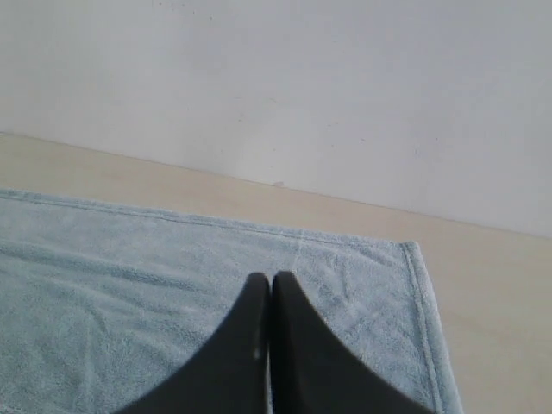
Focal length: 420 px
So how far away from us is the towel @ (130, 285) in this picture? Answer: 18.2 in.
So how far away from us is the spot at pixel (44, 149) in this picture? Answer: 32.1 in.
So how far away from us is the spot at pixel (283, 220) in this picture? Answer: 24.6 in.
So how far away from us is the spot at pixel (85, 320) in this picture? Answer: 16.2 in.
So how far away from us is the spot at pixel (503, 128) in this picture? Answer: 23.2 in.
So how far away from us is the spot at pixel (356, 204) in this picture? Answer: 27.4 in.
